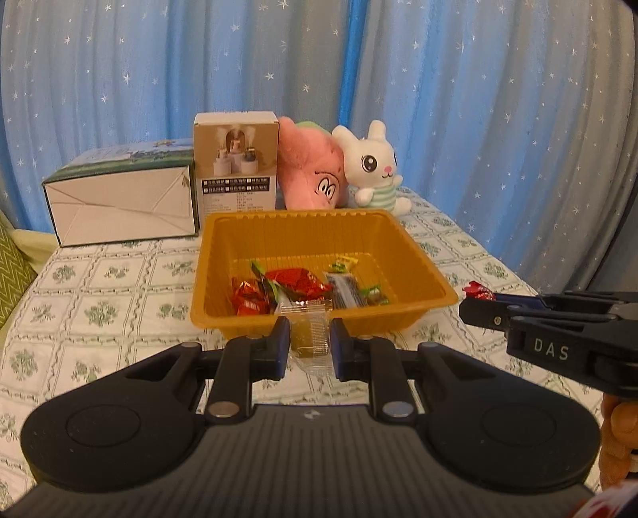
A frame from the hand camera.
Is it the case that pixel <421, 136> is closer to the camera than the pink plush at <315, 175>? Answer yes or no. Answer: No
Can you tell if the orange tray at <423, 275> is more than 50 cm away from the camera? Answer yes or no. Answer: No
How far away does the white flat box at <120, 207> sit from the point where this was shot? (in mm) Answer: Somewhere near 403 mm.
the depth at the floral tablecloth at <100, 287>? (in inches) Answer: The floral tablecloth at <100, 287> sits about 13.4 in away.
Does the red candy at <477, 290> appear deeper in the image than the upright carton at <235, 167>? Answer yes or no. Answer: No
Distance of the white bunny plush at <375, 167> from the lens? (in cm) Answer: Close to 48.5 cm.
